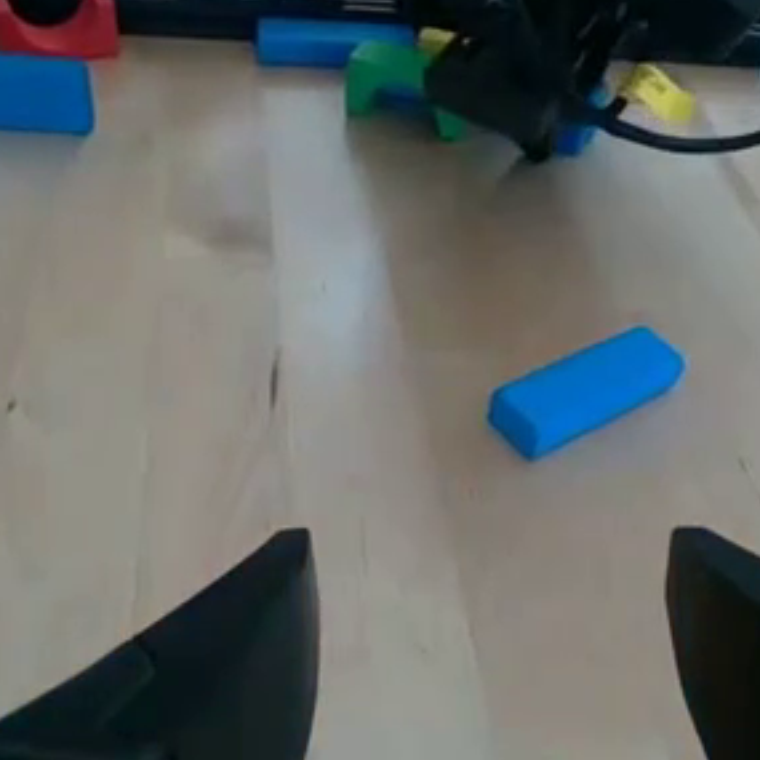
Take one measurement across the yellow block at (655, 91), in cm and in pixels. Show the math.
Physical span ≈ 4.4 cm
Opposite edges: (629, 75), (693, 114)
Span in pixels = √((693 − 629)² + (114 − 75)²) = 75 px
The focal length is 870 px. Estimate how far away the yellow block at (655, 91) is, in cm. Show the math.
Distance from the camera = focal length × physical span ÷ span in pixels = 870 × 4.4 ÷ 75 = 51.0 cm
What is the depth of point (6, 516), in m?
0.259
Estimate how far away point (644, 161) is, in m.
0.459
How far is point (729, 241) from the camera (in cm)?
41.4
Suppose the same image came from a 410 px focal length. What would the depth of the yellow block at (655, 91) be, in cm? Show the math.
Distance from the camera = focal length × physical span ÷ span in pixels = 410 × 4.4 ÷ 75 = 24.1 cm
